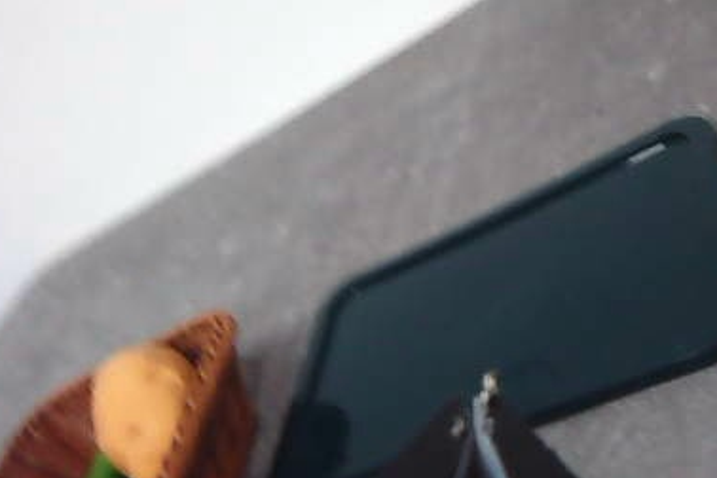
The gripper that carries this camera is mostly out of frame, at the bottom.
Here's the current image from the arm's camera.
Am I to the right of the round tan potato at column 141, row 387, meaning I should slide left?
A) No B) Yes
B

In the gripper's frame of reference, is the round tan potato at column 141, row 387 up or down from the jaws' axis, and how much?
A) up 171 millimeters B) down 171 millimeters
B

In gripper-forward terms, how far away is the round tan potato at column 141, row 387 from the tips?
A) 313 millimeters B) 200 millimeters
A

